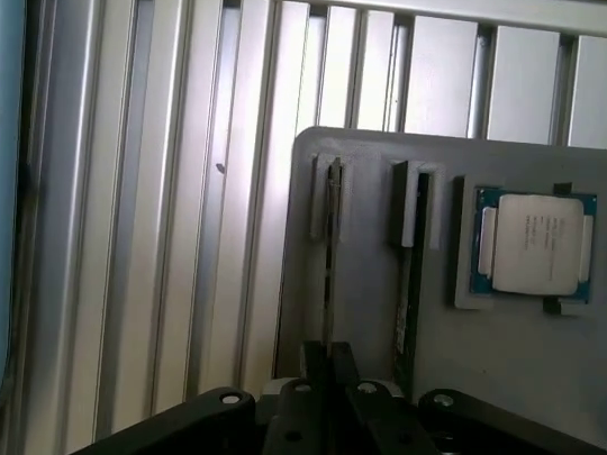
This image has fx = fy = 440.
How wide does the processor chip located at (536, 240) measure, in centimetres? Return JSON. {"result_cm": 5.3}
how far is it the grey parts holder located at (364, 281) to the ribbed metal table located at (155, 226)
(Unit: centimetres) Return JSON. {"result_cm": 10.2}
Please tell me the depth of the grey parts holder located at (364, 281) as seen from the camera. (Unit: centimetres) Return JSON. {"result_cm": 20.6}
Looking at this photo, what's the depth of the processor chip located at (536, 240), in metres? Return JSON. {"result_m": 0.195}
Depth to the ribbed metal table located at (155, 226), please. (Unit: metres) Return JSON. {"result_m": 0.211}
